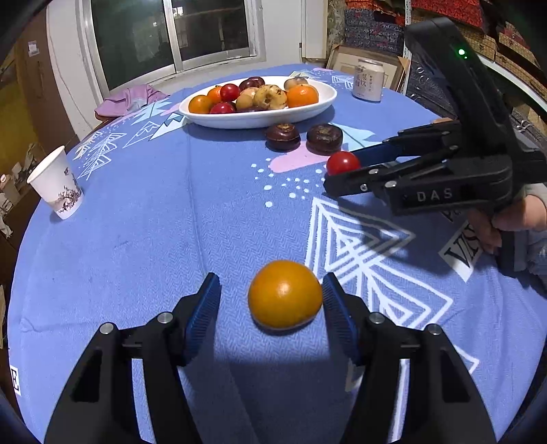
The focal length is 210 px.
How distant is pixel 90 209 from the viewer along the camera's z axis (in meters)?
0.191

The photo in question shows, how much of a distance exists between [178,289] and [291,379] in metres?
0.090

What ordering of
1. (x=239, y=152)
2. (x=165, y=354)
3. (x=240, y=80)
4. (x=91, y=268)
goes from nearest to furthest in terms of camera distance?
1. (x=165, y=354)
2. (x=91, y=268)
3. (x=239, y=152)
4. (x=240, y=80)

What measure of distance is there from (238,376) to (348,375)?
59 millimetres

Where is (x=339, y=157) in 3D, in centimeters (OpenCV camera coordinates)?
(6.0, -5.8, 16.8)

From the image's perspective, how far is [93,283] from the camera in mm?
128

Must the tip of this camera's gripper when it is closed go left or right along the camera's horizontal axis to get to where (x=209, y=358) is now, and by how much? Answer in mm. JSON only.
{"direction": "left", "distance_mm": 34}

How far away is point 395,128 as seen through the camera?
0.266 m

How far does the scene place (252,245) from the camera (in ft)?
0.484

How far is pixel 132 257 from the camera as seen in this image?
14.4 cm

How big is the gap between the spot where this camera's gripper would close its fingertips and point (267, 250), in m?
0.022

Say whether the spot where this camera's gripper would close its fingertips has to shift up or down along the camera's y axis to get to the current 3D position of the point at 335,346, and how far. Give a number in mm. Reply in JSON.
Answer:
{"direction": "down", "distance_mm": 33}

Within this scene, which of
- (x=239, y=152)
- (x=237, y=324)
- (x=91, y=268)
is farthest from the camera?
(x=239, y=152)

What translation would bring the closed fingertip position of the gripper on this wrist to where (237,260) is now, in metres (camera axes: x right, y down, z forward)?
(-0.022, -0.011, 0.010)

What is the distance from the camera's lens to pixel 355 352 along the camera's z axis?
0.197ft

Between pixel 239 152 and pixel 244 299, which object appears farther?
pixel 239 152

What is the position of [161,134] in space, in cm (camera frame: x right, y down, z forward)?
(-18.0, -14.9, 29.1)

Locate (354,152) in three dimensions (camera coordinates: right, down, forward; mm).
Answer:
(79, -68, 178)

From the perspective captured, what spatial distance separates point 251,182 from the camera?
191 mm

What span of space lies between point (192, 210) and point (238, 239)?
54 mm

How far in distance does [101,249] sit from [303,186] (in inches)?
7.86

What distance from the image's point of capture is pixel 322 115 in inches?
11.31

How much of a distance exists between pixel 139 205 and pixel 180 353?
17.5cm

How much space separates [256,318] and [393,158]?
0.175m

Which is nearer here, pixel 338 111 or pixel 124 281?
pixel 124 281

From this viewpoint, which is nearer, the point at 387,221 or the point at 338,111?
the point at 387,221

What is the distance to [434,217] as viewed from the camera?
0.151m
